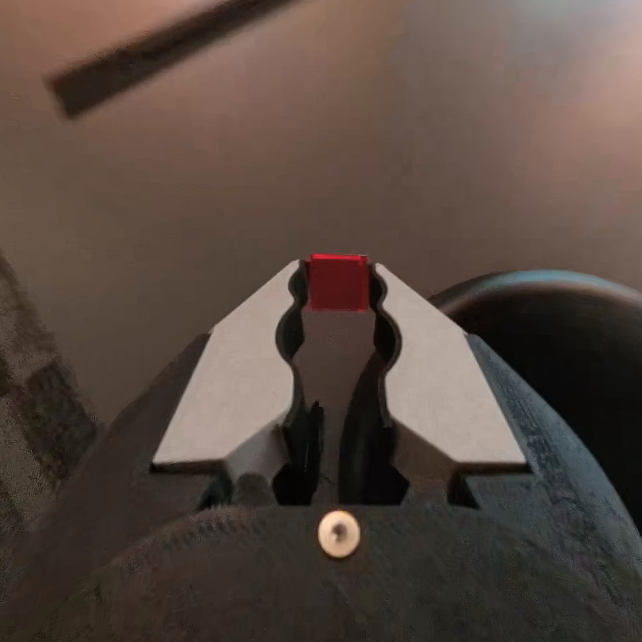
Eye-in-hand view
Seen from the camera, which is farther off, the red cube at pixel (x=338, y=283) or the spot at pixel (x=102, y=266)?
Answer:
The spot at pixel (x=102, y=266) is the farther one.
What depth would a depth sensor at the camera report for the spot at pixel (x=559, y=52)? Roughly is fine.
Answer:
The spot at pixel (x=559, y=52) sits about 264 mm away.
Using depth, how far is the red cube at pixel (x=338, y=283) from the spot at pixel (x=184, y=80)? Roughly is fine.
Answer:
Roughly 250 mm in a straight line.
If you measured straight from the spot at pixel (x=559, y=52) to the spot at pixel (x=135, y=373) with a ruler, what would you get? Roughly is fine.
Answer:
Somewhere around 412 mm.
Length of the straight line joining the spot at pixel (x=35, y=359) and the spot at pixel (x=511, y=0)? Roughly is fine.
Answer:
approx 1366 mm
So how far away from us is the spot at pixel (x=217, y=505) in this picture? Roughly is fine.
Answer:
It's roughly 64 mm from the lens.
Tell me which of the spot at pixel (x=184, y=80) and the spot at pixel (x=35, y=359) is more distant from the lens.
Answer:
The farther one is the spot at pixel (x=35, y=359).
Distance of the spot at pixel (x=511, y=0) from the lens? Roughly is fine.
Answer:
279 mm or so.
